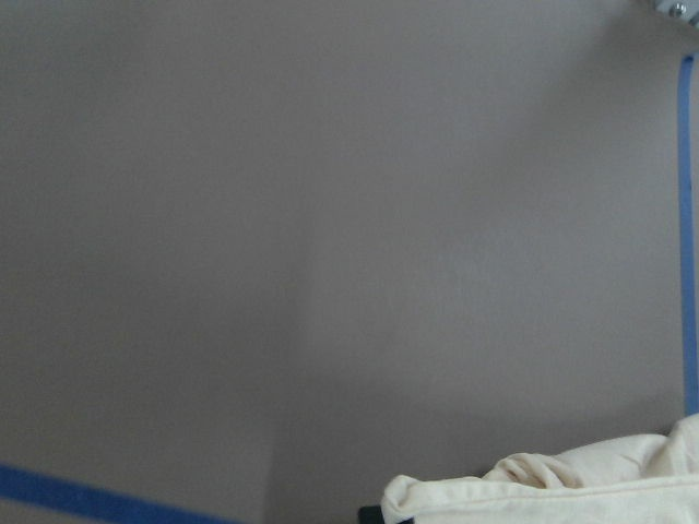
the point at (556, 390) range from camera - 0.248 m.
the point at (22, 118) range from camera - 0.222 m.
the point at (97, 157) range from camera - 0.226 m.
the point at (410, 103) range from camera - 0.288 m.
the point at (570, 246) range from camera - 0.286 m.
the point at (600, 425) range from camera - 0.250 m.
